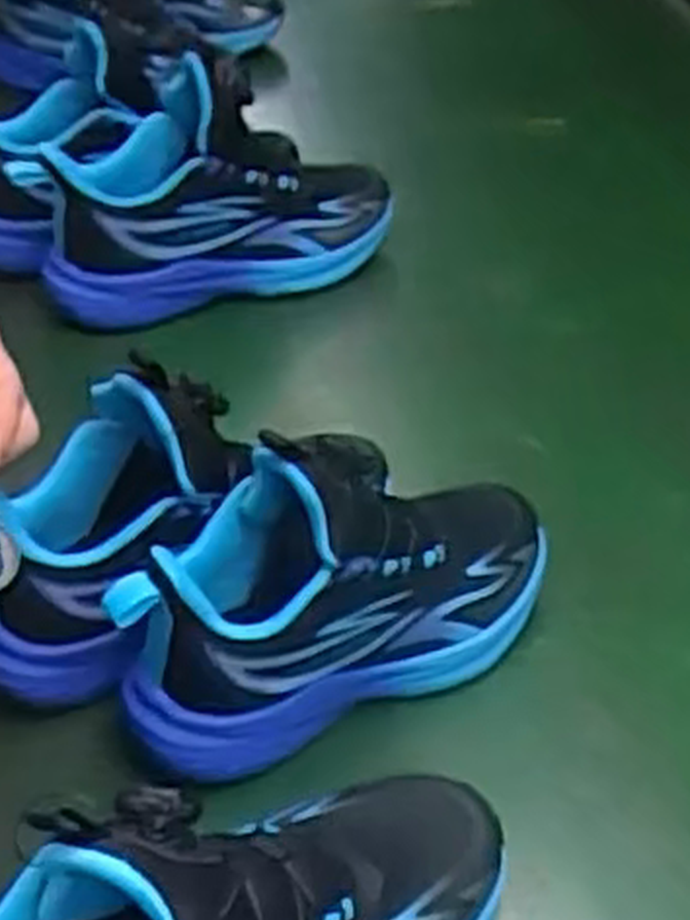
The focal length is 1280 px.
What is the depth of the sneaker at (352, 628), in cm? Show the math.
Edges: (104, 603), (538, 603)
Physical span parallel to the image plane ≈ 19.8 cm
Apparent span = 538 − 104 = 434 px
Depth = focal length × physical span / apparent span = 1280 × 19.8 / 434 = 58.4 cm
